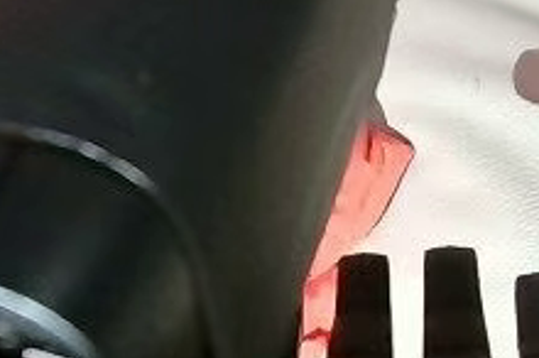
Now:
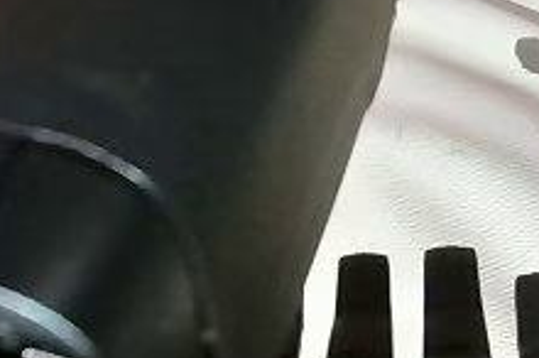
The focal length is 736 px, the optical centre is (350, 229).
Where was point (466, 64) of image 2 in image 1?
[538, 14]
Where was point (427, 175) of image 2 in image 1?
[502, 125]
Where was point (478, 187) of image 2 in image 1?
out of view
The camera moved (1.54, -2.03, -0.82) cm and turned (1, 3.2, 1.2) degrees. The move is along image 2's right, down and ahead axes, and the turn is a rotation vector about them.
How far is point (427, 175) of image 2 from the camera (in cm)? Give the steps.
In image 1: (502, 125)
Lens distortion: small
With the camera's turn undone = (502, 125) rotated by (-1, -3.2, -1.2) degrees = (457, 136)
Disparity in y = 136 - 175 = -39 px
Pixels from centre = 136 - 229 = -93 px
Depth = (focal length × move down - pixels from centre × move ahead) / disparity = (736 × (-2.03) - (-93) × (-0.82)) / (-39) = (-1494.08 - 76.26) / (-39) = -1570.34 / (-39) = 40.3 cm
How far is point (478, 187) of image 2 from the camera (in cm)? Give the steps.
In image 1: out of view, so can't triangulate
Estimated depth ≈ 40.0 cm
